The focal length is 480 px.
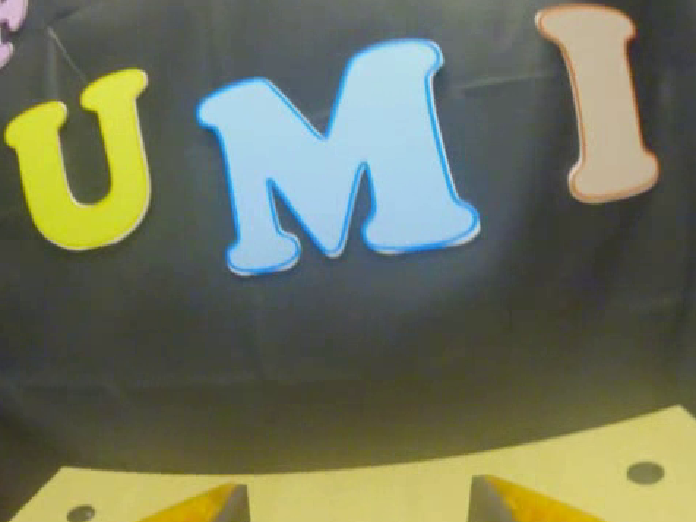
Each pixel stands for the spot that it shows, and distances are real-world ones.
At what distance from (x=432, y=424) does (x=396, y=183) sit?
16.60 inches

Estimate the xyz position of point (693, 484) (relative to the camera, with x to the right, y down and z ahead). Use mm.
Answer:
(469, 333, 433)

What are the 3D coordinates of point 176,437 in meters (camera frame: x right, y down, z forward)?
(-0.305, 0.351, 0.733)

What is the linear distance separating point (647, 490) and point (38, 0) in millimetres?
1354

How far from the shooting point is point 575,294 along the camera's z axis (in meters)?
0.639

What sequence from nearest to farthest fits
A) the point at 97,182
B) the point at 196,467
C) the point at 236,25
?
the point at 236,25
the point at 97,182
the point at 196,467

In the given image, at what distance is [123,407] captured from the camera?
0.731 m

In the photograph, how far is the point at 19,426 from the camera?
2.533 ft

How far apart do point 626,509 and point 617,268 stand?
399mm

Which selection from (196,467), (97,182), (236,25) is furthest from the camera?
(196,467)

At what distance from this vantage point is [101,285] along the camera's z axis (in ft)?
2.262

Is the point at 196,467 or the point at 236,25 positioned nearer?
the point at 236,25

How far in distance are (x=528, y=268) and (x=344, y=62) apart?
1.356 feet

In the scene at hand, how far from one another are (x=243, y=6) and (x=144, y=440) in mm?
841

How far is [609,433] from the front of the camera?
63.1 centimetres

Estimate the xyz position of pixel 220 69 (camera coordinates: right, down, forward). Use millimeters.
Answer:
(-182, -314, 605)

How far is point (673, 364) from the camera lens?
0.646 m

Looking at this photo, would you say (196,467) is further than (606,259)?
Yes

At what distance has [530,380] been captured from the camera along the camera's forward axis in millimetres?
665

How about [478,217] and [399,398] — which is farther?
[399,398]

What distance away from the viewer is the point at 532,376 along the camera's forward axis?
66.3cm

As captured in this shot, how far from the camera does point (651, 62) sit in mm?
568

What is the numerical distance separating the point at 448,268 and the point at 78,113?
2.120 ft
